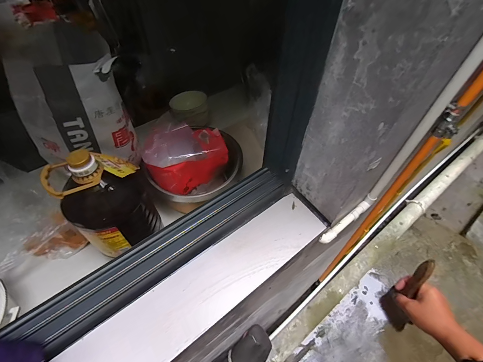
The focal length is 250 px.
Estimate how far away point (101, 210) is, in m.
0.511
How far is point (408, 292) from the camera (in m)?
0.494
